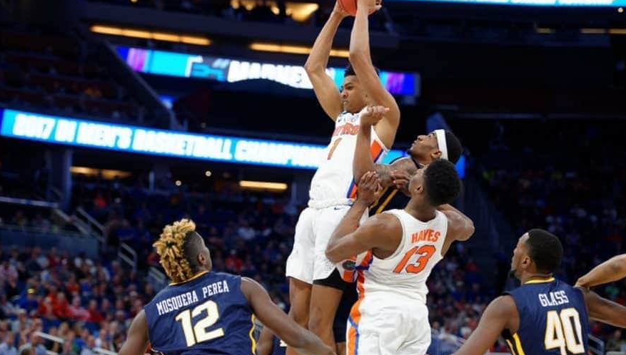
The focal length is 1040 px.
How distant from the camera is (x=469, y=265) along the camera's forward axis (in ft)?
102

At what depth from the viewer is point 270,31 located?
4015 cm

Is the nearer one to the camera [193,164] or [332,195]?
[332,195]

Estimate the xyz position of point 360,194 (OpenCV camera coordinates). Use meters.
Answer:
(0.31, 0.11, 6.68)

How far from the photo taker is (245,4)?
42958mm

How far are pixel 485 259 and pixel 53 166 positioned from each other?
13.8 meters

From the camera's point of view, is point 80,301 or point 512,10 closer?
point 80,301

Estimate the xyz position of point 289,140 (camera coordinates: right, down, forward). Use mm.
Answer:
(-780, -1218, 34463)

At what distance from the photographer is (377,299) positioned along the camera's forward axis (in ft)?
22.0

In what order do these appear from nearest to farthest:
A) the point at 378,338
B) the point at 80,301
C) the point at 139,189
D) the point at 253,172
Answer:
1. the point at 378,338
2. the point at 80,301
3. the point at 139,189
4. the point at 253,172

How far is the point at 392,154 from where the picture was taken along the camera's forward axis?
34209mm

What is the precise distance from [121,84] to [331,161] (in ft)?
92.9

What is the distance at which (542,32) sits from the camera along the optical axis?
44.2 m

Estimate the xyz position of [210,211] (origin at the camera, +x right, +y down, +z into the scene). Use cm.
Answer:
(-299, 99, 3044)

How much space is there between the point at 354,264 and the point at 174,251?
1331 millimetres

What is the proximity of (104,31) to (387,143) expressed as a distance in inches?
1319

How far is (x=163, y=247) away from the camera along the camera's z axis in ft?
20.5

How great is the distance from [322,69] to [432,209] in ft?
5.38

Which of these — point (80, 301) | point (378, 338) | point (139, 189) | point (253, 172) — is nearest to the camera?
point (378, 338)

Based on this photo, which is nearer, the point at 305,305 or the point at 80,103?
the point at 305,305

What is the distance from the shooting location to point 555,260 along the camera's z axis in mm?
6563

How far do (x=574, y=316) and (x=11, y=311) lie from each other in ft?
46.2

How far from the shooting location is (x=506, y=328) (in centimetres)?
645
